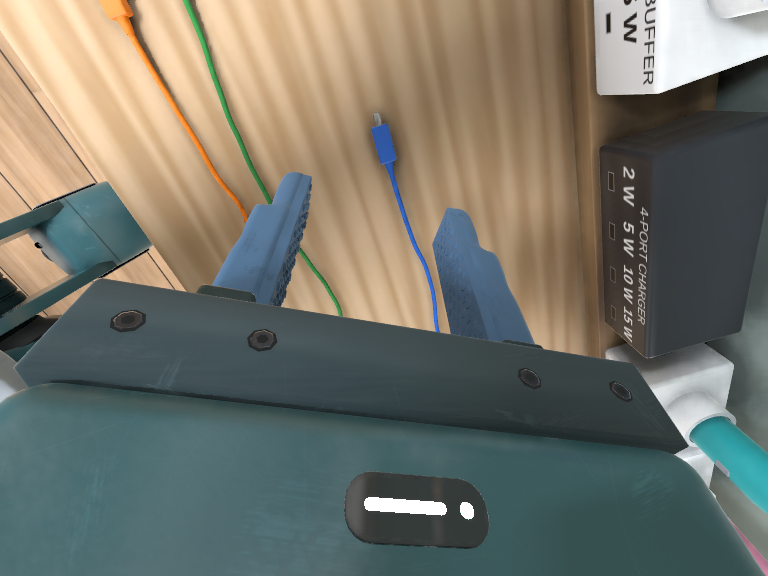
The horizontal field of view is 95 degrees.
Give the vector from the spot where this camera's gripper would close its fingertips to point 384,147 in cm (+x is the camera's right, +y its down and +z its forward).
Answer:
(0.4, -7.8, 12.4)

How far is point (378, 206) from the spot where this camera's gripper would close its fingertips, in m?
0.161

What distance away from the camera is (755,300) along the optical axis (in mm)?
290

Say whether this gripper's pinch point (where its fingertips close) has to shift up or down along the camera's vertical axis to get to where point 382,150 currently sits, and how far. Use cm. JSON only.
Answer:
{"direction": "up", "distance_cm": 7.6}

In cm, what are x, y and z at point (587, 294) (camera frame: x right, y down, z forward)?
(20.7, 0.7, 35.5)

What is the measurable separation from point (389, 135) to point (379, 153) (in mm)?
15

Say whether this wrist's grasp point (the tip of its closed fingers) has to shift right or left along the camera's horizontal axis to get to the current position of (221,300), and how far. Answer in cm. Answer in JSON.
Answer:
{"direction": "left", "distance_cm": 2.6}

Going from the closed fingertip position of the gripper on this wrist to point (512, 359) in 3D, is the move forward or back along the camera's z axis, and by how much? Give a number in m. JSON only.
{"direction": "back", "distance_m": 0.079}

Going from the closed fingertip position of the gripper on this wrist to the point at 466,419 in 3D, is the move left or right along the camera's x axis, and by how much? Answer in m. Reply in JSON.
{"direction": "right", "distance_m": 0.017}

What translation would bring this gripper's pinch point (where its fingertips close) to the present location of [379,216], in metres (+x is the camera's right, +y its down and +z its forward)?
(-0.001, -0.031, 0.161)

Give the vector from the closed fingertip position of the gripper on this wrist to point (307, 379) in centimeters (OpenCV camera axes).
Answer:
(-0.9, 4.7, -9.3)

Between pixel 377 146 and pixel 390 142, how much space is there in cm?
1.1

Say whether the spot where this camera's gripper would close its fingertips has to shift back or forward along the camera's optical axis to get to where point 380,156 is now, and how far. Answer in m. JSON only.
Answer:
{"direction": "forward", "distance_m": 0.128}

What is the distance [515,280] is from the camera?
35.0 cm

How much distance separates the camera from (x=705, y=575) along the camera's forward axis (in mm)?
48

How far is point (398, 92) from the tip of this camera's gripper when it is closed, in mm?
165

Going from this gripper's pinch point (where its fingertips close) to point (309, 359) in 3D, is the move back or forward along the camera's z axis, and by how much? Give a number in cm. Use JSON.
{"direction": "back", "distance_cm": 9.1}

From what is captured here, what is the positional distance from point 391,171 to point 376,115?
0.043 m

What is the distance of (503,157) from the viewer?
29.3cm

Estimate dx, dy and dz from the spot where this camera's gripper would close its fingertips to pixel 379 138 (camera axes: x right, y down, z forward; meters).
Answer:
(0.000, -0.083, 0.121)
